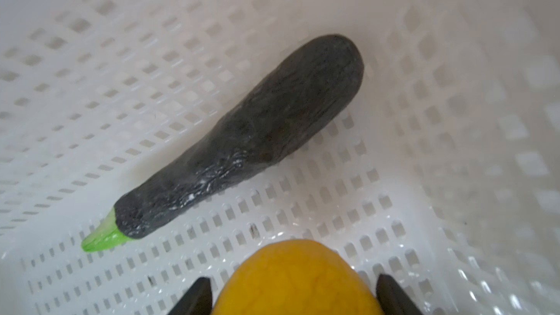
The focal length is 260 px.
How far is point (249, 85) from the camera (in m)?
0.133
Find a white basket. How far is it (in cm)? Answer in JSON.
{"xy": [98, 32], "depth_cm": 8.1}
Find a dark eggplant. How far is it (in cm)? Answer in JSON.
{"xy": [305, 92], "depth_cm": 11.6}
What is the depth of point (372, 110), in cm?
14.1
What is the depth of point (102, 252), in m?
0.176
